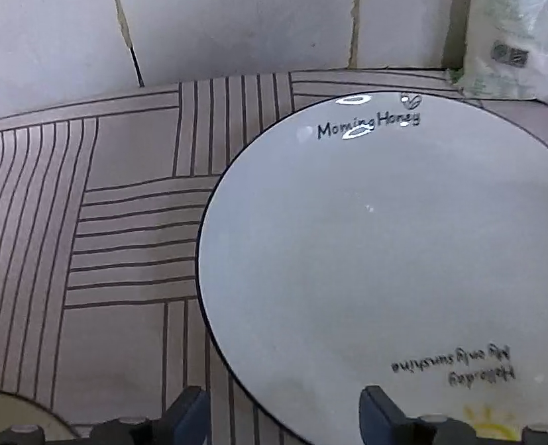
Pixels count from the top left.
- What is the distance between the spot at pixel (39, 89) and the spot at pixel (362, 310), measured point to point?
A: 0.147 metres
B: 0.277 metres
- B
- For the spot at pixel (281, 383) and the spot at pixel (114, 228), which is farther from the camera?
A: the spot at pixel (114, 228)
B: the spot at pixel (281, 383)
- A
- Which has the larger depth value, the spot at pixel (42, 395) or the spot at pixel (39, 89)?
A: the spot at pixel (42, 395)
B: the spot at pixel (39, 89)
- B
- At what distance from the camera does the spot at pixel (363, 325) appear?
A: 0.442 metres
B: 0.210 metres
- B
